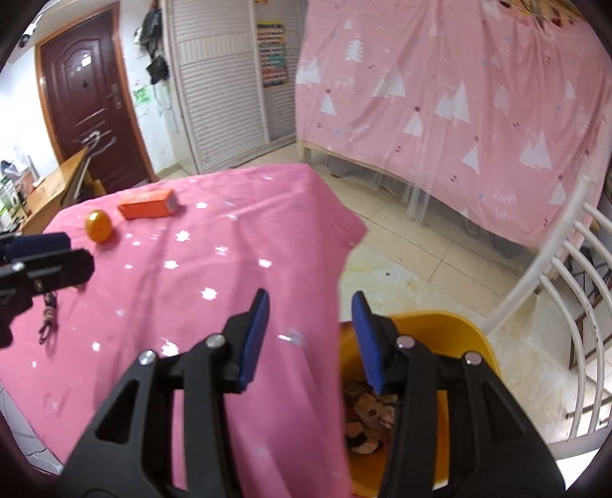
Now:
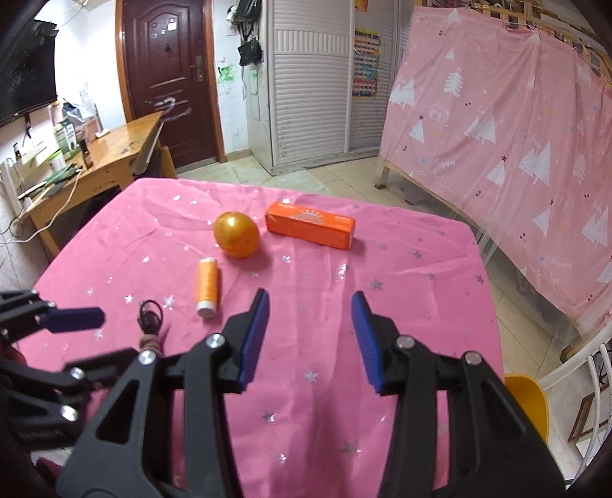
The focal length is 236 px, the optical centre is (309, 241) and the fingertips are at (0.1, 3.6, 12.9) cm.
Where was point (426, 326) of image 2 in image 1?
[219, 261]
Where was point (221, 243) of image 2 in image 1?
[88, 235]
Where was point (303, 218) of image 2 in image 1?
[138, 200]
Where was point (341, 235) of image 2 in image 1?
[161, 204]
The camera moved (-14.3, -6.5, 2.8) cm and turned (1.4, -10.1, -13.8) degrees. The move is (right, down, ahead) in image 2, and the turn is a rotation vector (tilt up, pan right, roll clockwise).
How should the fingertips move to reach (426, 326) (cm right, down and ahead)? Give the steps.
In image 1: (219, 261)
Lens distortion: too large to triangulate
Estimated depth ≈ 16.9 cm
Right of the camera ≈ 9.7 cm
Down from the camera ≈ 7.1 cm
Offset = (right, down, depth) - fingertips = (9.7, 7.1, 16.9) - (0.1, 3.6, 12.9) = (9.6, 3.5, 4.0) cm
Between the fingers? no
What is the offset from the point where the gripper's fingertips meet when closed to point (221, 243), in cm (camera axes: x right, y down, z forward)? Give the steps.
In image 1: (88, 235)
Lens distortion: too large to triangulate
Estimated depth ≈ 21.1 cm
Right of the camera ≈ -8.3 cm
Down from the camera ≈ 0.2 cm
Offset = (right, down, depth) - fingertips = (-8.3, 0.2, 21.1) - (0.1, 3.6, 12.9) = (-8.4, -3.4, 8.2) cm
Between the fingers? no
